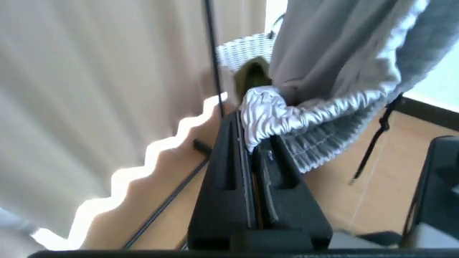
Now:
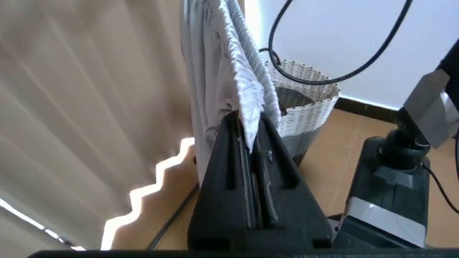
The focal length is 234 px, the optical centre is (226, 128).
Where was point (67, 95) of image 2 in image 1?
[24, 39]
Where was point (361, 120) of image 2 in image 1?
[396, 116]
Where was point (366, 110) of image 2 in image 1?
[403, 105]
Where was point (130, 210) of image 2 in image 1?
[113, 194]
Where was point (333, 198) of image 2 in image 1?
[356, 206]
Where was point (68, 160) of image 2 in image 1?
[28, 127]
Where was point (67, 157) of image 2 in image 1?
[26, 123]
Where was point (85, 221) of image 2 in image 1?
[54, 203]
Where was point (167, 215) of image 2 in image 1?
[155, 205]
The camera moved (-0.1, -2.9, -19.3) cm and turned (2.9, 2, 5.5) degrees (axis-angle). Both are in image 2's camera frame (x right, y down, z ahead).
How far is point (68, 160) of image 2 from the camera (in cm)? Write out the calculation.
Same point in image 1: (28, 127)
Lens distortion: small
Without the rotation = (28, 127) rotated by (-2.9, -2, -5.5) degrees = (14, 159)
Disparity in x = 14 - 68 = -54 px
Pixels from centre = 14 - 226 = -212 px
Depth = (focal length * move right - pixels from centre * move ahead) / disparity = (234 * (-0.1) - (-212) * (-19.3)) / (-54) = (-23.4 - 4091.6) / (-54) = -4115 / (-54) = 76.2 cm
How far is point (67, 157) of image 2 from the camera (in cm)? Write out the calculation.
Same point in image 1: (26, 123)
Lens distortion: small
Without the rotation = (26, 123) rotated by (-2.9, -2, -5.5) degrees = (12, 155)
Disparity in x = 12 - 67 = -55 px
Pixels from centre = 12 - 226 = -214 px
Depth = (focal length * move right - pixels from centre * move ahead) / disparity = (234 * (-0.1) - (-214) * (-19.3)) / (-55) = (-23.4 - 4130.2) / (-55) = -4153.6 / (-55) = 75.5 cm
